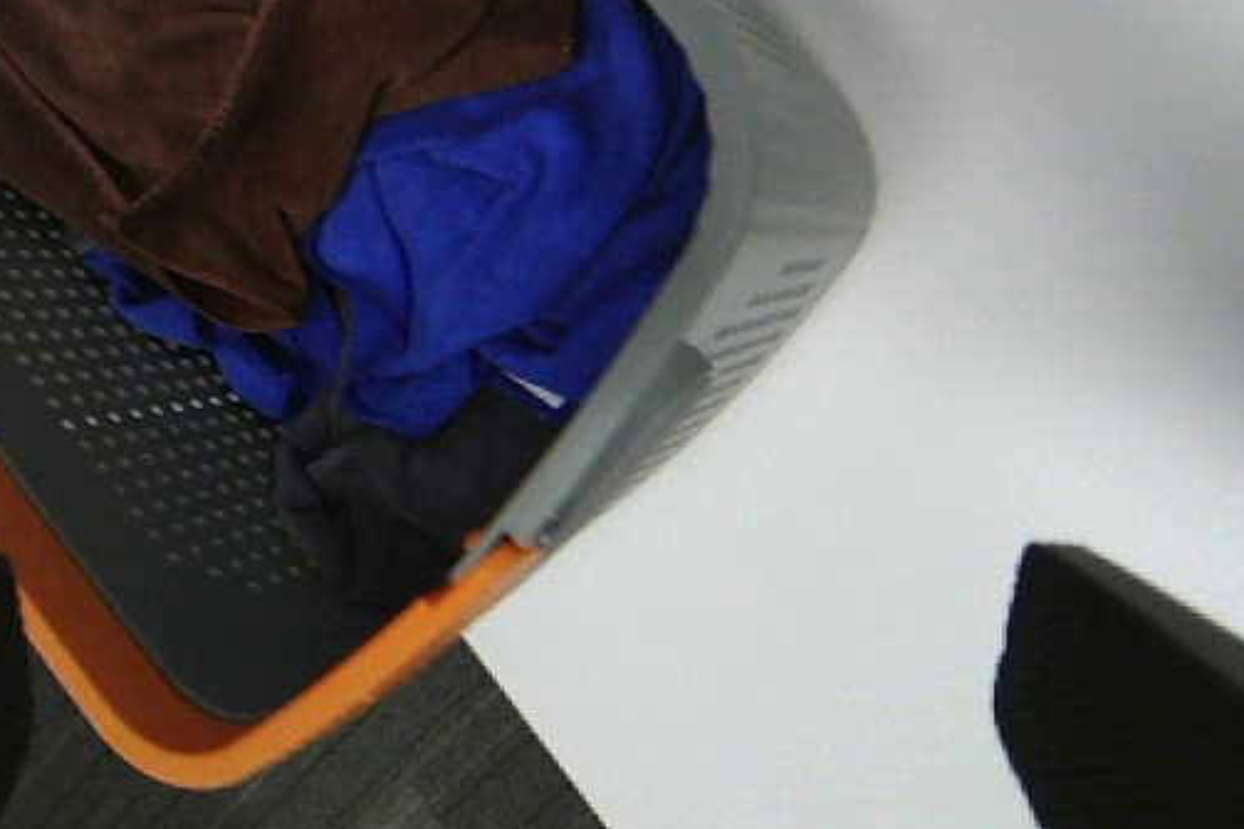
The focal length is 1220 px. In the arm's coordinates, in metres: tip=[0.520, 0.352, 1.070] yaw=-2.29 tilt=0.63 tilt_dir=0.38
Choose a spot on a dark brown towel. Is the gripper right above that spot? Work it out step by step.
Dark brown towel: at (201, 23)
Going straight down, the gripper lands at: (1047, 340)
Error right in the picture ≈ -0.270 m
Error up in the picture ≈ 0.104 m
Picture right, in the arm's axes = (cos(yaw), sin(yaw)) = (cos(-2.29), sin(-2.29)) = (-0.659, -0.752)
Picture up, in the arm's axes = (-sin(yaw), cos(yaw)) = (0.752, -0.659)
Move = error right · picture right + error up · picture up = -0.270 · (-0.659, -0.752) + 0.104 · (0.752, -0.659) = (0.256, 0.135) m
New position = tip + move = (0.520, 0.352) + (0.256, 0.135) = (0.776, 0.487) m
Length of the move = √(0.256² + 0.135²) = 0.289 m
Lined up (within 0.02 m)? 0.289 ≥ 0.02, so no
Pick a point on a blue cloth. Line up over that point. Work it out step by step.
Blue cloth: at (520, 248)
Going straight down, the gripper lands at: (1047, 340)
Error right in the picture ≈ -0.146 m
Error up in the picture ≈ 0.027 m
Picture right, in the arm's axes = (cos(yaw), sin(yaw)) = (cos(-2.29), sin(-2.29)) = (-0.659, -0.752)
Picture up, in the arm's axes = (-sin(yaw), cos(yaw)) = (0.752, -0.659)
Move = error right · picture right + error up · picture up = -0.146 · (-0.659, -0.752) + 0.027 · (0.752, -0.659) = (0.117, 0.092) m
New position = tip + move = (0.520, 0.352) + (0.117, 0.092) = (0.637, 0.444) m
Length of the move = √(0.117² + 0.092²) = 0.149 m
Already lined up (within 0.02 m)? 0.149 ≥ 0.02, so no
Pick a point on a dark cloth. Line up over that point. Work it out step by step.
Dark cloth: at (399, 493)
Going straight down, the gripper lands at: (1047, 340)
Error right in the picture ≈ -0.196 m
Error up in the picture ≈ -0.061 m
Picture right, in the arm's axes = (cos(yaw), sin(yaw)) = (cos(-2.29), sin(-2.29)) = (-0.659, -0.752)
Picture up, in the arm's axes = (-sin(yaw), cos(yaw)) = (0.752, -0.659)
Move = error right · picture right + error up · picture up = -0.196 · (-0.659, -0.752) + (-0.061) · (0.752, -0.659) = (0.083, 0.188) m
New position = tip + move = (0.520, 0.352) + (0.083, 0.188) = (0.603, 0.540) m
Length of the move = √(0.083² + 0.188²) = 0.206 m
Already lined up (within 0.02 m)? 0.206 ≥ 0.02, so no
